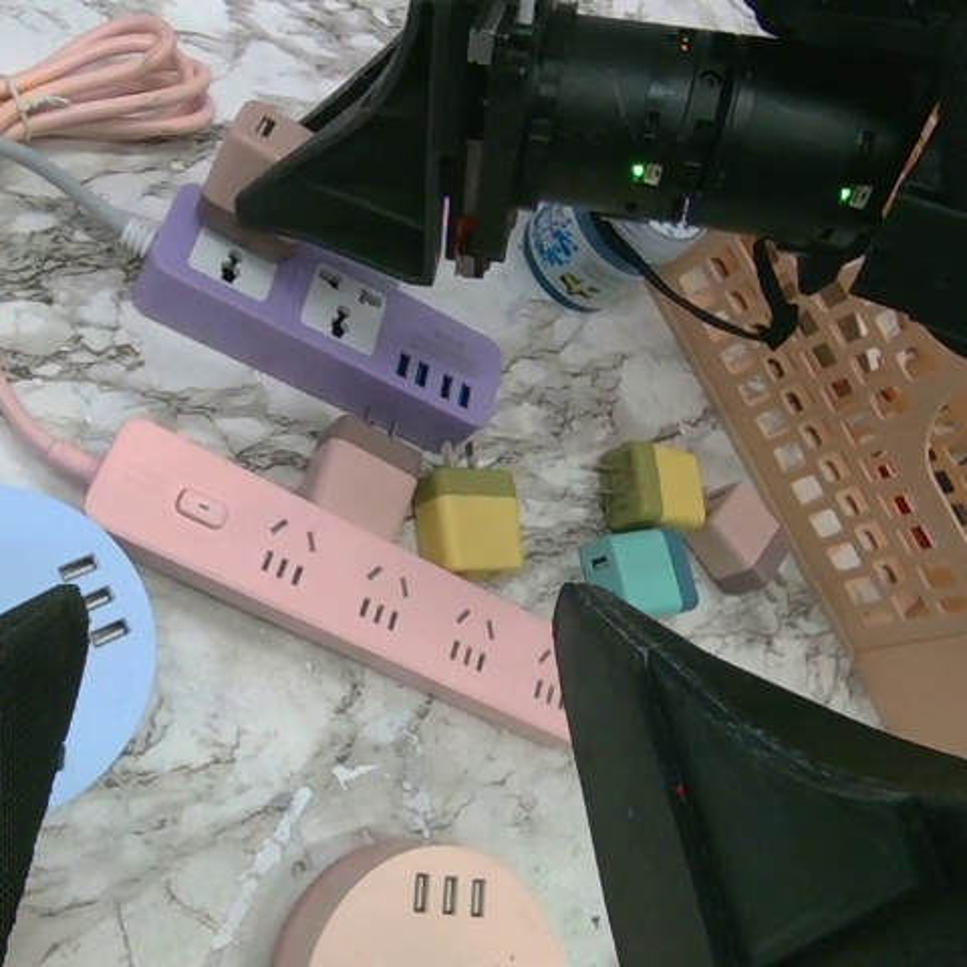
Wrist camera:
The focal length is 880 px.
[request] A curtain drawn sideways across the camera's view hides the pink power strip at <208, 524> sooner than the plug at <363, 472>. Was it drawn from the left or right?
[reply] left
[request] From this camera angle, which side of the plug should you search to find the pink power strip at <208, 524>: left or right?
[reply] left
